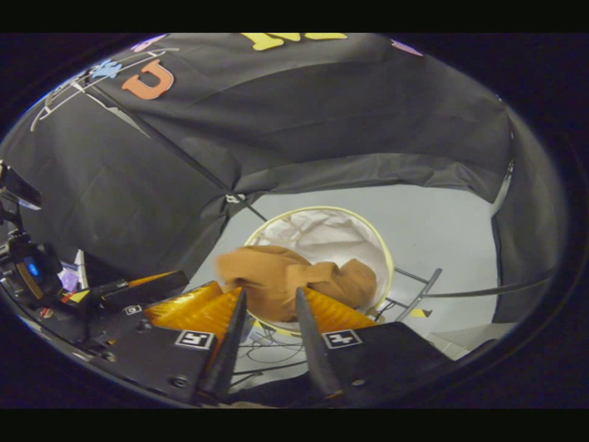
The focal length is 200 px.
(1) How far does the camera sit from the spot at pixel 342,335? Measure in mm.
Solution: 73
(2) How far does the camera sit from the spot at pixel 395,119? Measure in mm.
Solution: 629
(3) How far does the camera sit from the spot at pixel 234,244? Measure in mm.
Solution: 1224
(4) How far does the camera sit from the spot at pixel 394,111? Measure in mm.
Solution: 593
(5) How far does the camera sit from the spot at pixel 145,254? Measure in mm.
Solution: 977
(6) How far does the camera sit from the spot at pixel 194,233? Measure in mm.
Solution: 1209
